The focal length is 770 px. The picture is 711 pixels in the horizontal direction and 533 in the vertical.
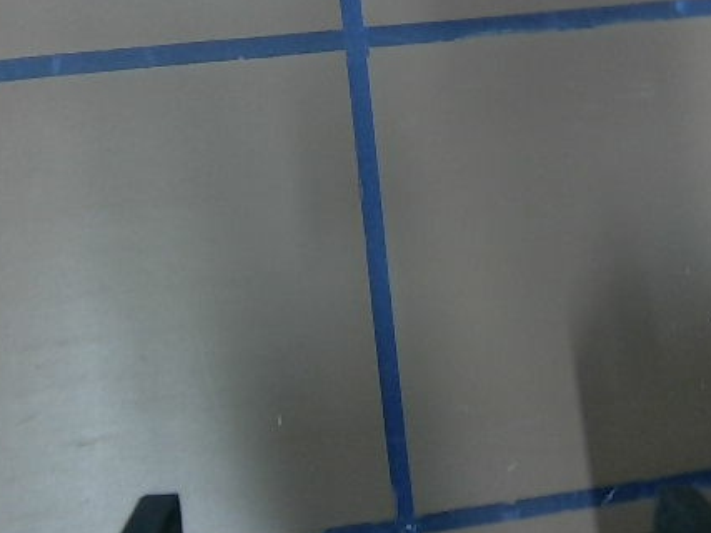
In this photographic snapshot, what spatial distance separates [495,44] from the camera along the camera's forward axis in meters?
0.38

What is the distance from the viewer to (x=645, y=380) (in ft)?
1.30

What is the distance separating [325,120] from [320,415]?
145 mm

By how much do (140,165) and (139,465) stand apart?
14.4 cm

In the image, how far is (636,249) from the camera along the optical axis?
39.2cm

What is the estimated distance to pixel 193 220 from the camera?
36.9 cm

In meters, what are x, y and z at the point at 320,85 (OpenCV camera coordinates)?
(-0.017, -0.088, 0.370)

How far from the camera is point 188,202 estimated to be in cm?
36.8

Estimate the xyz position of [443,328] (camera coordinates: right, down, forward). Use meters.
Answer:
(0.044, 0.031, 0.386)

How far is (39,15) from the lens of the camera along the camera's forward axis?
354mm

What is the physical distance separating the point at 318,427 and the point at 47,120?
0.642ft

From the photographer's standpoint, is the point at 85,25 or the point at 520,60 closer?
the point at 85,25

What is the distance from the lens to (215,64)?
364 millimetres

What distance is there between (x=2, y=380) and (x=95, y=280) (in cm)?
6.4

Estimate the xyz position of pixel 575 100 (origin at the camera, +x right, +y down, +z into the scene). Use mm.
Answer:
(110, -83, 383)

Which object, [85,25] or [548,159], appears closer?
[85,25]

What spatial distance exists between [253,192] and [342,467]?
0.14 meters

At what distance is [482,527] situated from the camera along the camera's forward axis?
1.297 feet

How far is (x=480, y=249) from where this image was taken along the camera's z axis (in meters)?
0.38

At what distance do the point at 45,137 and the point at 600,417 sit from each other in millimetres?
306
